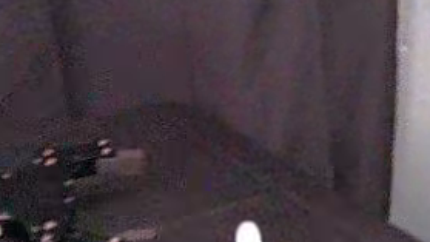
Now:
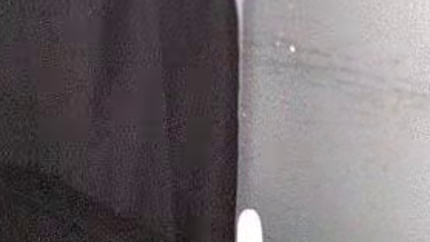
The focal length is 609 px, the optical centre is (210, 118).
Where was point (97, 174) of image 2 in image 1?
[253, 111]
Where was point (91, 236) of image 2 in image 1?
[244, 177]
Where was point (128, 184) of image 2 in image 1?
[283, 120]
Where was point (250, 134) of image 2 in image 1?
[410, 70]
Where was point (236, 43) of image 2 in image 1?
out of view
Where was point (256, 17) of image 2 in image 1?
out of view
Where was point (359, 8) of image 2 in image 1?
out of view
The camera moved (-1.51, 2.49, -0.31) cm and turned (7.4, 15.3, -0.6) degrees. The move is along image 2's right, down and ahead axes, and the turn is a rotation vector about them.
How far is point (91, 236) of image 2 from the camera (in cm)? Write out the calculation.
Same point in image 1: (244, 177)
Lens distortion: small
With the camera's turn undone = (244, 177) rotated by (-7.4, -15.3, 0.6) degrees = (77, 260)
Shift in y = 260 - 236 = 24 px
Pixels from centre = 260 - 118 = 142 px
Depth = (focal length * move down - pixels from centre * move ahead) / shift = (609 * 2.49 - 142 * (-0.31)) / 24 = (1516.41 - (-44.02)) / 24 = 1560.43 / 24 = 65.0 cm
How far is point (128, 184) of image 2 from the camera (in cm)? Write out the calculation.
Same point in image 1: (283, 120)
Lens distortion: small
With the camera's turn undone = (283, 120) rotated by (-7.4, -15.3, 0.6) degrees = (119, 200)
Shift in y = 200 - 184 = 16 px
Pixels from centre = 200 - 118 = 82 px
Depth = (focal length * move down - pixels from centre * move ahead) / shift = (609 * 2.49 - 82 * (-0.31)) / 16 = (1516.41 - (-25.42)) / 16 = 1541.83 / 16 = 96.4 cm
